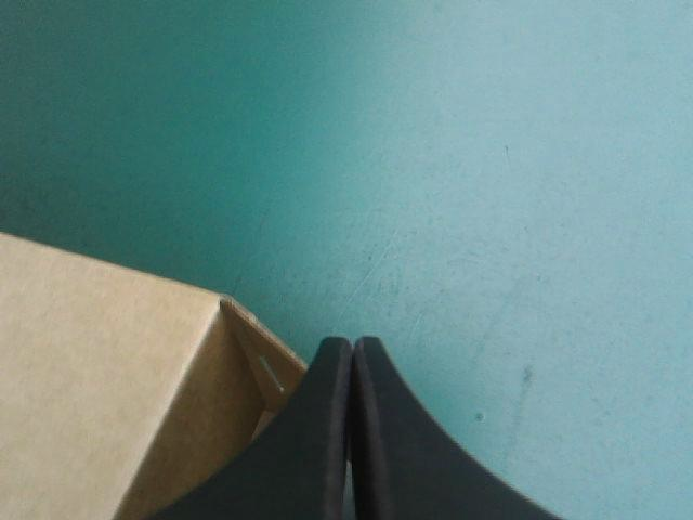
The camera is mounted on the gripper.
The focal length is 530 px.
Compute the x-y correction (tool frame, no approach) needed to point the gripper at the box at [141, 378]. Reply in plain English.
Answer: Translate 72mm to the left and 38mm down.
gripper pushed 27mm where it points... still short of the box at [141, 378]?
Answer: Yes
